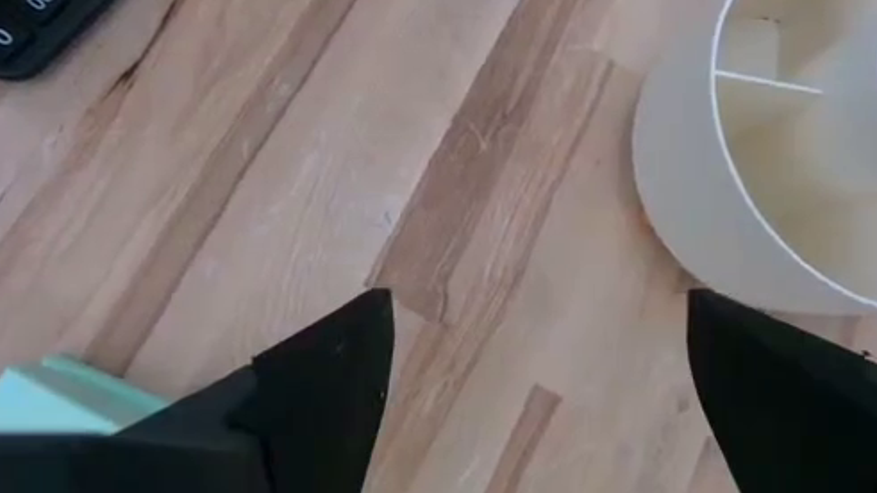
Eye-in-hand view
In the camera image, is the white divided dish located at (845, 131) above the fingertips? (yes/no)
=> yes
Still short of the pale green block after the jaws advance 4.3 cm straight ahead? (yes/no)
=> yes
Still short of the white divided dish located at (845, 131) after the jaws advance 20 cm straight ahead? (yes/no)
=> no
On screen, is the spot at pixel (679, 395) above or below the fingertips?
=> below
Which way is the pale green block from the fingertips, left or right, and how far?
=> 16.2 cm left
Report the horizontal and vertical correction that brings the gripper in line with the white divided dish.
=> 11.2 cm right / 1.6 cm up
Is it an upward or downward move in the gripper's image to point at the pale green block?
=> down
